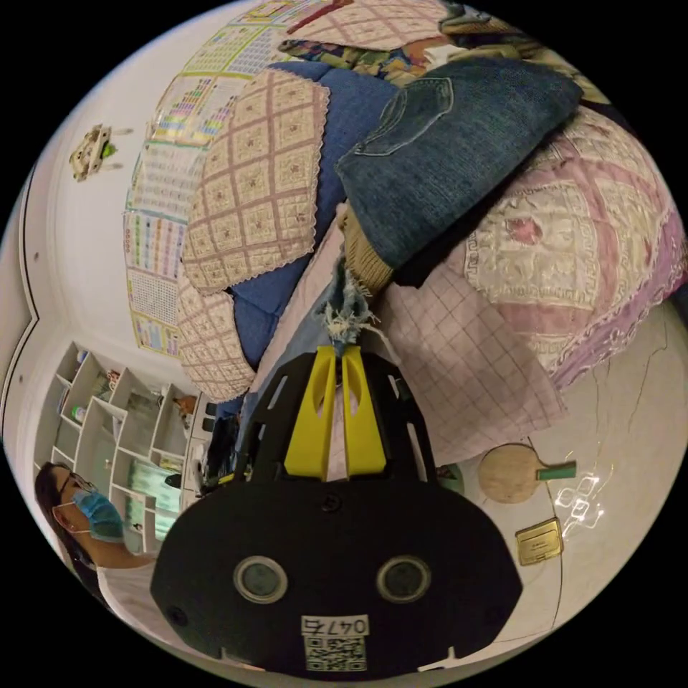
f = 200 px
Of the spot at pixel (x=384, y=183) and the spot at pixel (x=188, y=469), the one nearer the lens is the spot at pixel (x=384, y=183).
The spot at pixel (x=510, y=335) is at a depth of 6.9 inches.
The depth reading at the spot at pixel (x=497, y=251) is 7.4 inches.
